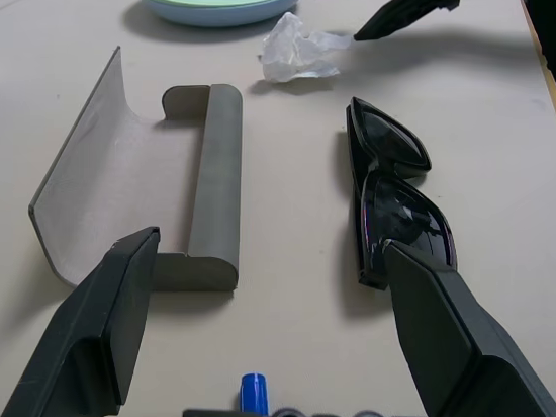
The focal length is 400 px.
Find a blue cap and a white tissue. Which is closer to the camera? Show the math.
Blue cap: pixel (254, 402), depth ≈ 15.0 cm
White tissue: pixel (292, 56), depth ≈ 31.7 cm
Comparison: 15.0 < 31.7
Answer: blue cap
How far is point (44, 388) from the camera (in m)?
0.067
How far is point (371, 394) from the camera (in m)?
0.159
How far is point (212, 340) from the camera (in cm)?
17.8
